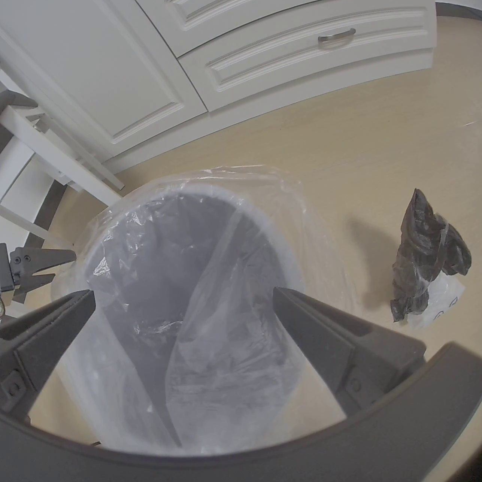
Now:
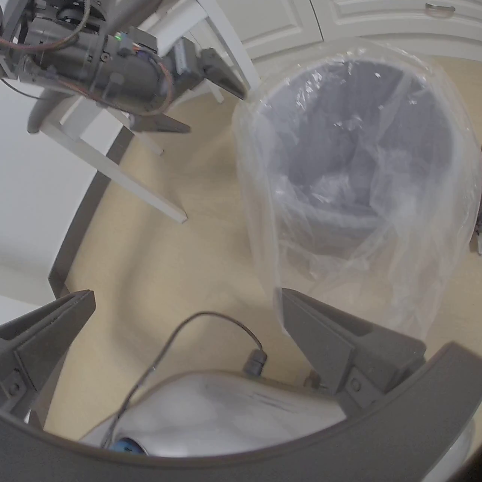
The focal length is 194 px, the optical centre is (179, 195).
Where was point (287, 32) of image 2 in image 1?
[169, 110]
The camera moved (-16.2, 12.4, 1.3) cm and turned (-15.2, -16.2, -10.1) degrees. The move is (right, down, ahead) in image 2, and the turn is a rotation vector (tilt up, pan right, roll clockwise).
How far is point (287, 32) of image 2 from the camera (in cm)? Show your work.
In image 1: (169, 110)
Lens distortion: too large to triangulate
Depth by eye ~ 43.7 cm
